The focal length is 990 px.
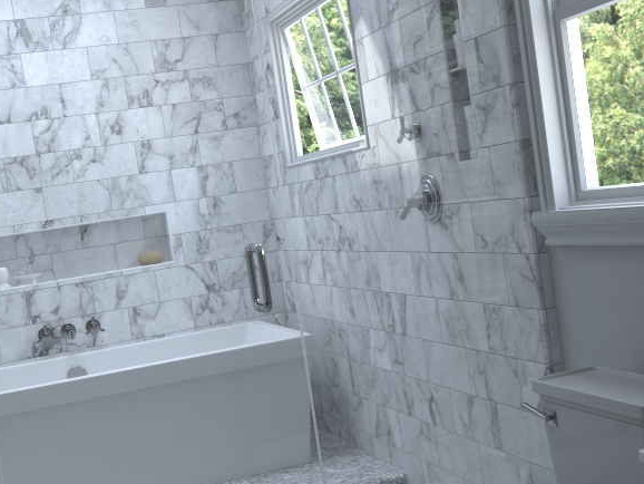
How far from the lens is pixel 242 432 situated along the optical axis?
5661mm

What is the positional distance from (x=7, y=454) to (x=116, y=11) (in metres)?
3.50

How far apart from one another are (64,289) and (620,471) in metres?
4.71

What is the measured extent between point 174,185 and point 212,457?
209 centimetres

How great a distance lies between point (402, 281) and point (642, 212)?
3482 millimetres

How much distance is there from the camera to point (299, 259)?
6.67 metres

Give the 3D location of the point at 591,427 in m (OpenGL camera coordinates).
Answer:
(0.62, -0.43, -2.33)

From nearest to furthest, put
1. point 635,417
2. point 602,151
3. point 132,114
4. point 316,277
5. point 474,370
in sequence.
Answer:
point 635,417 → point 474,370 → point 316,277 → point 132,114 → point 602,151

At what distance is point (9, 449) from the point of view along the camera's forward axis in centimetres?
527

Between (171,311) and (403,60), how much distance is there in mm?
2203

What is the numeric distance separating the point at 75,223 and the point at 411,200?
2288mm

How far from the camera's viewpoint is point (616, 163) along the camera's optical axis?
14.0 meters

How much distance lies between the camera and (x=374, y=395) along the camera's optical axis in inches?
233

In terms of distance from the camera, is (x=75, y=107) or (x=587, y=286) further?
(x=75, y=107)

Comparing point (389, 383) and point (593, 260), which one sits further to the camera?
point (389, 383)

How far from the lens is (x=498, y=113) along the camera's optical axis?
5.92 metres

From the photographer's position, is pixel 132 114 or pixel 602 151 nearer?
pixel 132 114

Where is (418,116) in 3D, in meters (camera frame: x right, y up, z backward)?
(0.58, 0.76, -6.10)

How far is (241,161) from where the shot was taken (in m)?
7.08

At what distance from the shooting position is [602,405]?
7.42 ft

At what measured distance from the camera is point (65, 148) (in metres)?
6.72

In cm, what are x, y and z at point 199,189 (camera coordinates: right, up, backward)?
(-85, 37, -688)

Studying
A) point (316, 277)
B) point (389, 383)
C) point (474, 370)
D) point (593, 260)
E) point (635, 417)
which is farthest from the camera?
point (316, 277)
